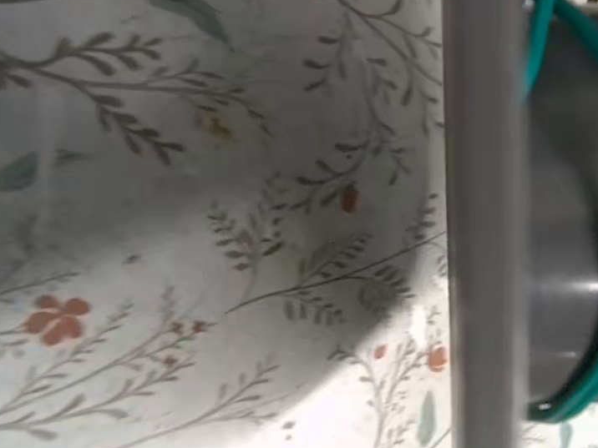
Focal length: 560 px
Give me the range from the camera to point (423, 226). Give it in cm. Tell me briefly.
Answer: The depth of point (423, 226) is 24.6cm.
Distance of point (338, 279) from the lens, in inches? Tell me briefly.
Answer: The distance between the lens and point (338, 279) is 8.8in.
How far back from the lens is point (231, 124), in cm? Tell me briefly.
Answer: The depth of point (231, 124) is 20.8cm.
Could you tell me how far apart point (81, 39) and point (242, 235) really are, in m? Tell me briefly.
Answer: A string stretched from point (81, 39) to point (242, 235) would measure 0.068m.
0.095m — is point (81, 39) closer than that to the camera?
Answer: No.
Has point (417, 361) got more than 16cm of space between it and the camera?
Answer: Yes.
